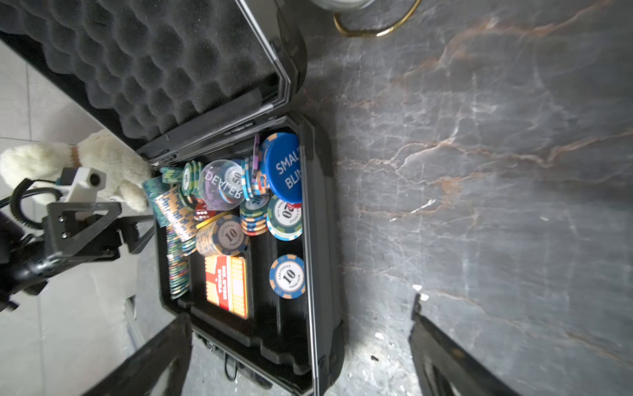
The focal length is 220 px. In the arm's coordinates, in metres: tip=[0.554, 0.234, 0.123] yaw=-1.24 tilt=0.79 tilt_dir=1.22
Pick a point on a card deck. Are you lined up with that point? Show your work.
Card deck: at (227, 284)
Going straight down, the gripper lands at: (387, 267)
Error right in the picture ≈ -0.183 m
Error up in the picture ≈ -0.048 m
Picture right, in the arm's axes = (cos(yaw), sin(yaw)) = (cos(-1.24), sin(-1.24)) = (0.325, -0.946)
Picture up, in the arm's axes = (-sin(yaw), cos(yaw)) = (0.946, 0.325)
Move = error right × picture right + error up × picture up = -0.183 × (0.325, -0.946) + (-0.048) × (0.946, 0.325) = (-0.105, 0.158) m
Target = tip + move = (0.554, 0.234) + (-0.105, 0.158) = (0.449, 0.392) m
Distance to move = √((-0.105)² + 0.158²) = 0.190 m
Lined up (within 0.02 m)? 0.190 ≥ 0.02, so no
